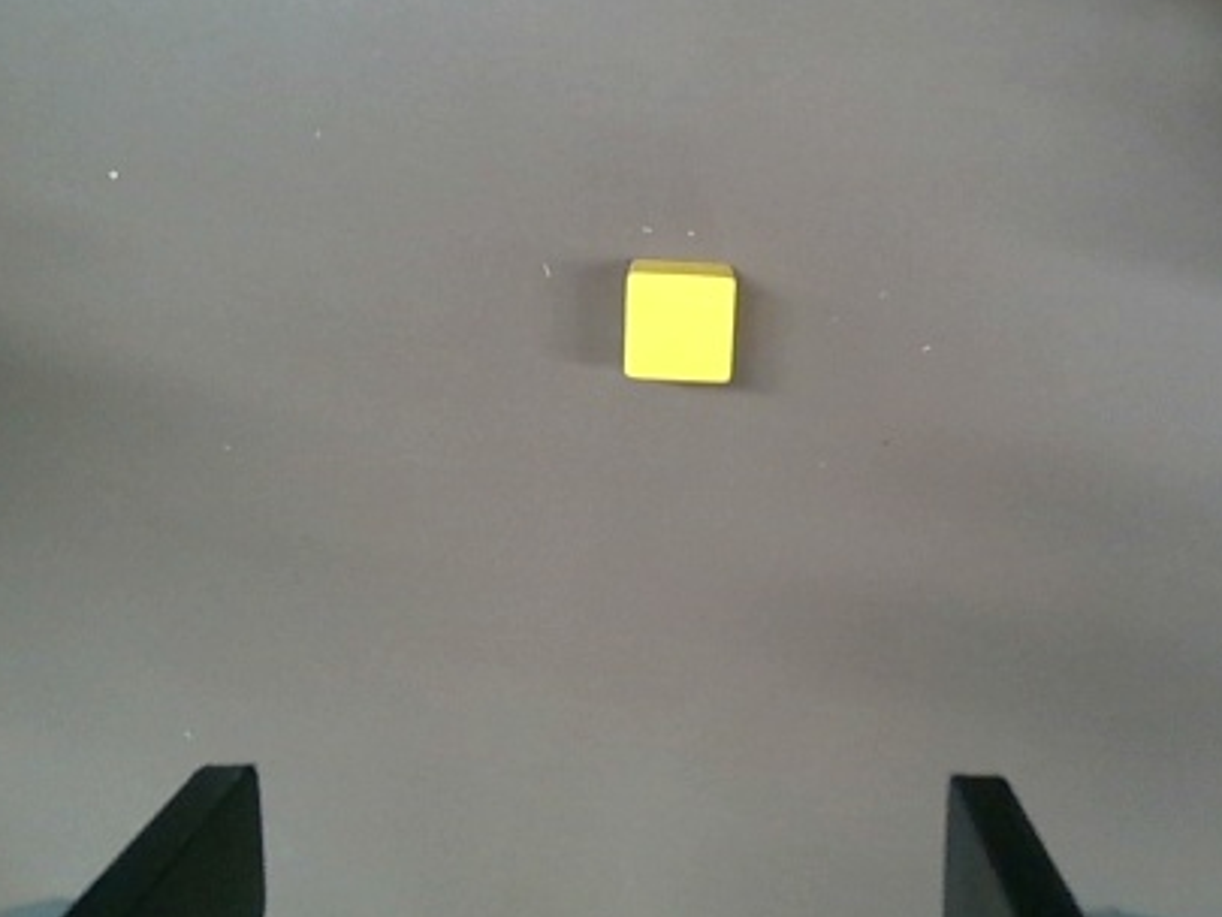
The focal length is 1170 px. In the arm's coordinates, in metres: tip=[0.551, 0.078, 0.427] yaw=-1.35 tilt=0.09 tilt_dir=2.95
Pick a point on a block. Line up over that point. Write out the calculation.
Block: pixel (680, 306)
Spot straight below the gripper: (689, 346)
Offset right in the picture ≈ -0.004 m
Offset up in the picture ≈ 0.019 m
Picture right, in the arm's axes = (cos(yaw), sin(yaw)) = (cos(-1.35), sin(-1.35)) = (0.219, -0.976)
Picture up, in the arm's axes = (-sin(yaw), cos(yaw)) = (0.976, 0.219)
Move = offset right × picture right + offset up × picture up = -0.004 × (0.219, -0.976) + 0.019 × (0.976, 0.219) = (0.018, 0.008) m
Goal = tip + move = (0.551, 0.078) + (0.018, 0.008) = (0.569, 0.086) m
Distance to move = √(0.018² + 0.008²) = 0.01970 m
Lined up to begin with (within 0.02 m)? 0.01970 < 0.02, so yes
